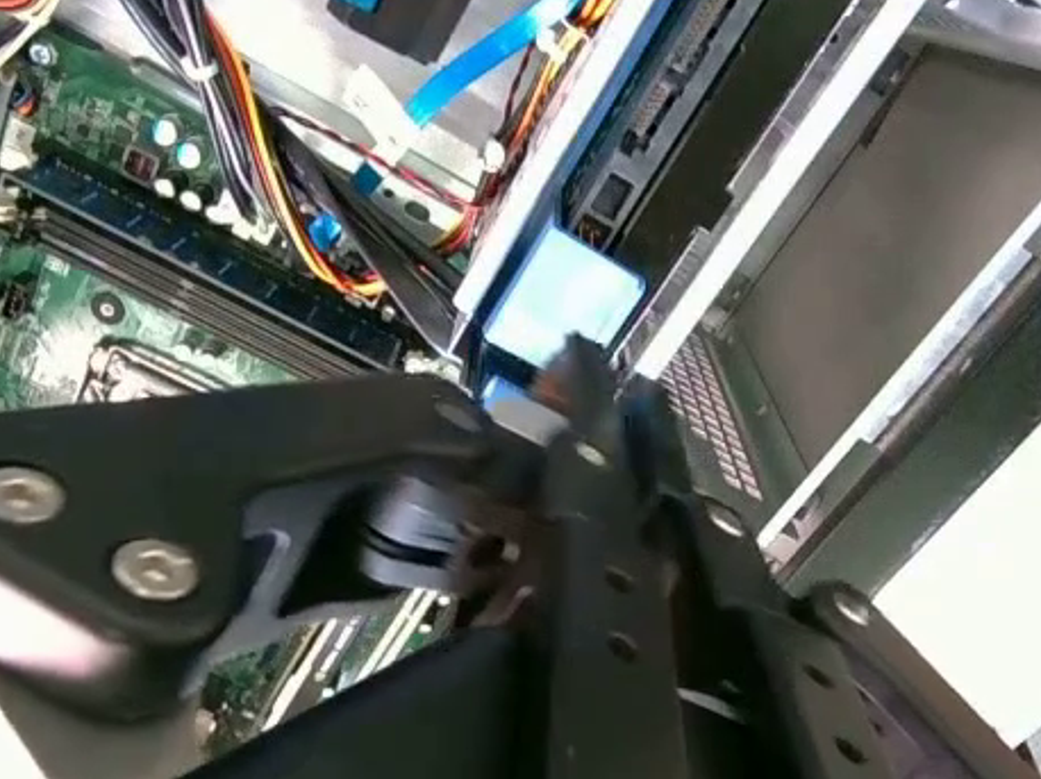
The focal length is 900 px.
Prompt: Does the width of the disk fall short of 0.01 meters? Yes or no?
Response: No

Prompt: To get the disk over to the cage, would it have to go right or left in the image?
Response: right

